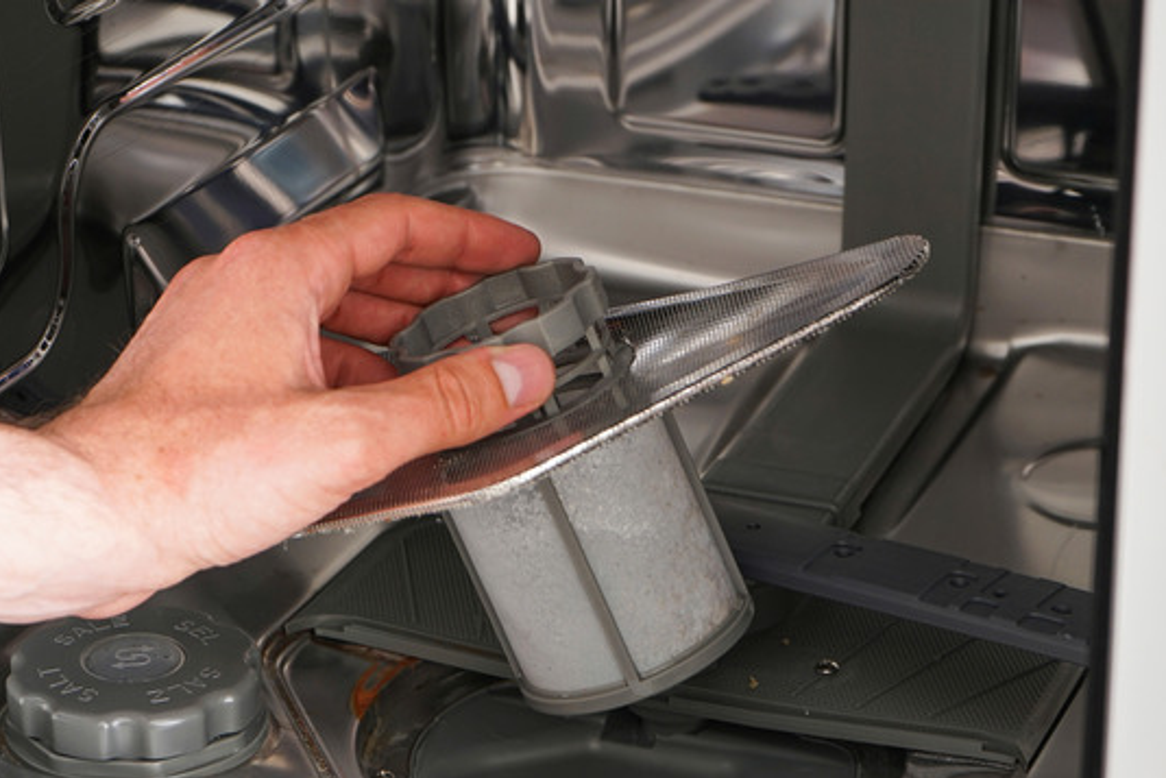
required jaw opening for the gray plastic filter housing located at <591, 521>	6.6 centimetres
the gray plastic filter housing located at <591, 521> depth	82.4 centimetres
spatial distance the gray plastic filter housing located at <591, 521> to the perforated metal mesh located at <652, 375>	4.2 centimetres
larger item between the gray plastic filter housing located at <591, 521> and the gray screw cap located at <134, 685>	the gray plastic filter housing
